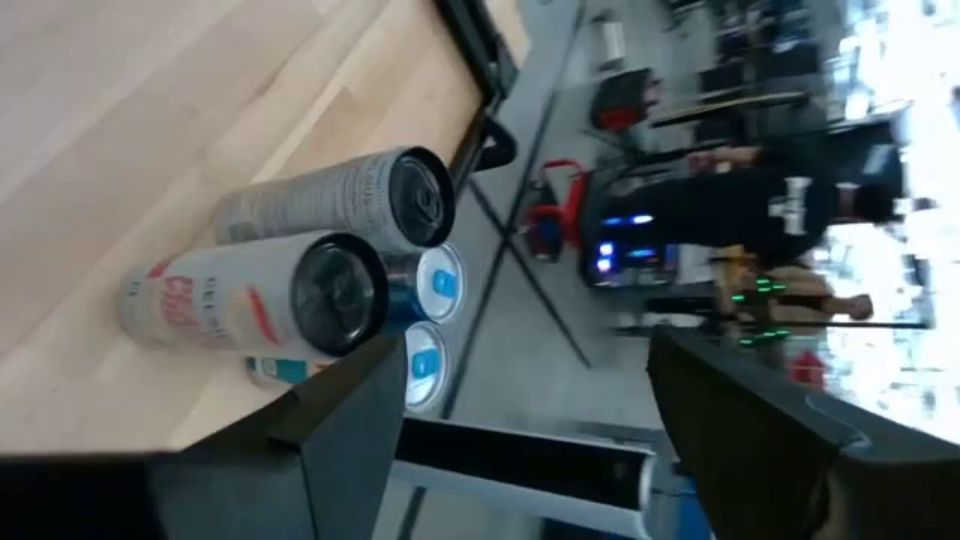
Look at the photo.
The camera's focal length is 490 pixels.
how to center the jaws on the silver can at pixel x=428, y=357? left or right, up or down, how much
Aligning the claw with the silver can at pixel x=428, y=357 in the gripper's own frame takes 1.4 inches left and 3.7 inches down.
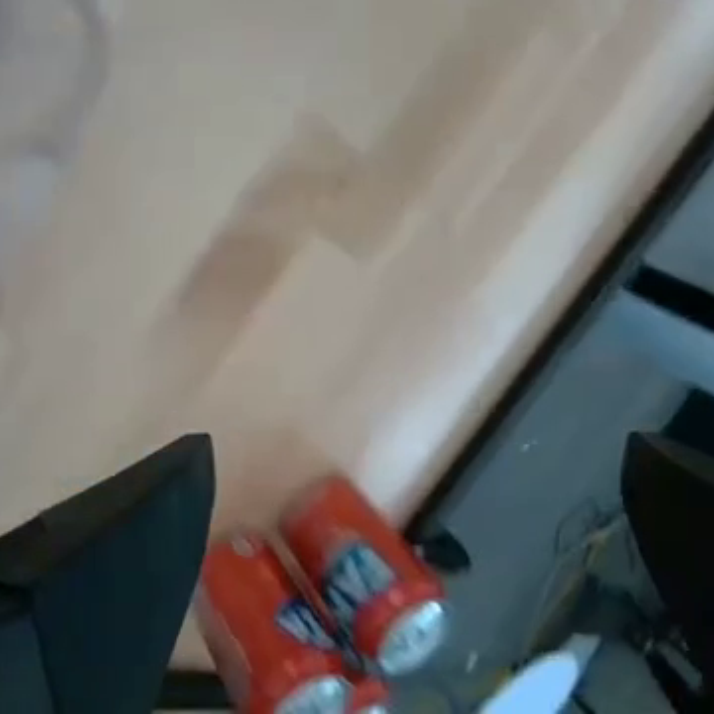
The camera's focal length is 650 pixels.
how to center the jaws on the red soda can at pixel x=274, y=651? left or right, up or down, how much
Aligning the claw with the red soda can at pixel x=274, y=651 in the gripper's own frame takes 2.3 inches left and 9.1 inches down.
